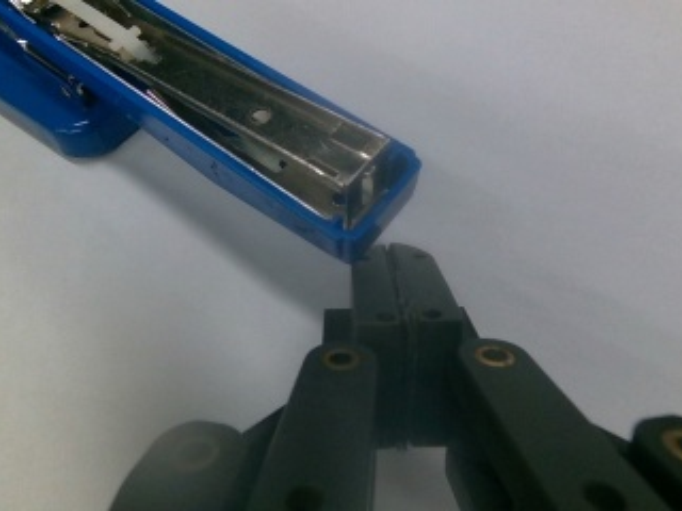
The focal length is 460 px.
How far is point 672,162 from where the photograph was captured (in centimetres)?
13.0

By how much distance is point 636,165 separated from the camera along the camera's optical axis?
129 millimetres

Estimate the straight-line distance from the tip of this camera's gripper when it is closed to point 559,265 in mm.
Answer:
46

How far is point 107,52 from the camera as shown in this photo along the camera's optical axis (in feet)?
0.344

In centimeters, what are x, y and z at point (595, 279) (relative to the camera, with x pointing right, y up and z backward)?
(6.4, -0.6, -11.5)

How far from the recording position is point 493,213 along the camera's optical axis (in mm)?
123

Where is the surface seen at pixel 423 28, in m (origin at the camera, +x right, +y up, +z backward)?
(0.027, 0.075, -0.151)

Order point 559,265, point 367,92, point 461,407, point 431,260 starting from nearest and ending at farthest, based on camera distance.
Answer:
point 461,407 < point 431,260 < point 559,265 < point 367,92

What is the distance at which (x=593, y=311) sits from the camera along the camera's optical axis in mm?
111

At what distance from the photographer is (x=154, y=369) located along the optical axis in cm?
10.6

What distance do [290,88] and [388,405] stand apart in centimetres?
6.5

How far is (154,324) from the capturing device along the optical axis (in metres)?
0.110

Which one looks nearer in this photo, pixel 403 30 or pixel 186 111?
pixel 186 111

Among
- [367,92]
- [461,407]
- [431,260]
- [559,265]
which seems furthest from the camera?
[367,92]

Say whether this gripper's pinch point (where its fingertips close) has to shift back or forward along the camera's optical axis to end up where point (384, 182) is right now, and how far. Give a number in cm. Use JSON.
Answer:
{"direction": "back", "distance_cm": 2.5}

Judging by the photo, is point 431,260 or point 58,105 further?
point 58,105

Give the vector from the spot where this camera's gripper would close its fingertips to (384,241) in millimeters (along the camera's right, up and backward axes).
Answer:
(1, 12, -7)

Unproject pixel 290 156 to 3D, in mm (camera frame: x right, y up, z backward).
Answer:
(-9, 18, -86)

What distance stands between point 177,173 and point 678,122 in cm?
14.6

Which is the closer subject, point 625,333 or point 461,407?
point 461,407

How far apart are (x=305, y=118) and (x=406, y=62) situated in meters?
0.070

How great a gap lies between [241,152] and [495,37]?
0.341 feet

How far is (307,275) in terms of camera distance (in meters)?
0.115

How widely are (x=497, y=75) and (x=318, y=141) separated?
85mm

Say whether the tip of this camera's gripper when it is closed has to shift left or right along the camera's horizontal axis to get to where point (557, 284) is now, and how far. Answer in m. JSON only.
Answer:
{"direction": "right", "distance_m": 0.044}

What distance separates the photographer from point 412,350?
7.4cm

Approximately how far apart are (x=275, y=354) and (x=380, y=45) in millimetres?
103
